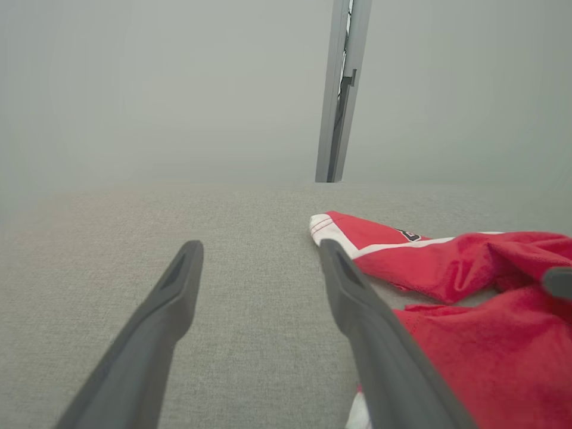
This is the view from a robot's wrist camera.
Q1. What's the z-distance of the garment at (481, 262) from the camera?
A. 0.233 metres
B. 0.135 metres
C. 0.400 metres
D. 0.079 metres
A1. A

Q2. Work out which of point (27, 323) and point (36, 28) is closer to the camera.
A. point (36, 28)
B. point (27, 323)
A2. B

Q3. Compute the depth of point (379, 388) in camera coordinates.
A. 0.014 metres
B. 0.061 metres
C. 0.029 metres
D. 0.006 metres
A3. B

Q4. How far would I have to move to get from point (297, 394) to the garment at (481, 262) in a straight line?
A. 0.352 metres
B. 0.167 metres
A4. B

